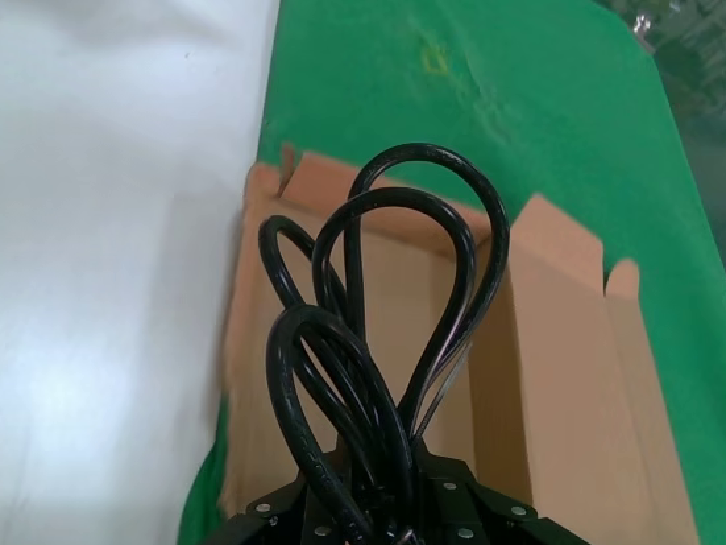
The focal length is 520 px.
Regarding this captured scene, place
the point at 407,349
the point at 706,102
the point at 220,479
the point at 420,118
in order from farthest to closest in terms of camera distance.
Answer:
the point at 706,102
the point at 420,118
the point at 407,349
the point at 220,479

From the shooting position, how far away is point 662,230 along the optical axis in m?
0.62

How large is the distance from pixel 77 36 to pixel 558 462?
47.6 centimetres

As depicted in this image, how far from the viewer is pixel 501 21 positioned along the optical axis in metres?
0.66

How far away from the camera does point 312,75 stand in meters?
0.47

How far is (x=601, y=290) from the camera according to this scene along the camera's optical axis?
523mm

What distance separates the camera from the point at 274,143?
0.42 meters

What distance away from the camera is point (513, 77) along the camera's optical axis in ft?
2.02

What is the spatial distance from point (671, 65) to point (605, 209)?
3106mm

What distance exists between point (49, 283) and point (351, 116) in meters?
0.28

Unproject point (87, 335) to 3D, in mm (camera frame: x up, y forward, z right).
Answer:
(-38, 303, -165)

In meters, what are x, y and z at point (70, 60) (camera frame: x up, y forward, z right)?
(0.159, 0.372, -0.219)

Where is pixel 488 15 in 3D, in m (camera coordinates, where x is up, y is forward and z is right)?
(0.326, 0.650, 0.158)

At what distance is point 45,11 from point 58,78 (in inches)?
2.60

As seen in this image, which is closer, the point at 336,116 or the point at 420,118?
the point at 336,116

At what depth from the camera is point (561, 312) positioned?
446mm

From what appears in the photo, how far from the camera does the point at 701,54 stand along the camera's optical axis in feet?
10.73

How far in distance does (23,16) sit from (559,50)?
0.62 metres

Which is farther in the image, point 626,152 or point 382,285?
point 626,152

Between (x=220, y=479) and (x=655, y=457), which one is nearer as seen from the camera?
(x=220, y=479)

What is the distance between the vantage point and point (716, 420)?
52.3 centimetres

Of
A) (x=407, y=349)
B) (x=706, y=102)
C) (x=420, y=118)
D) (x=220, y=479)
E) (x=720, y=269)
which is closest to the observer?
(x=220, y=479)

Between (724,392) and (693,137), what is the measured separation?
2750 millimetres
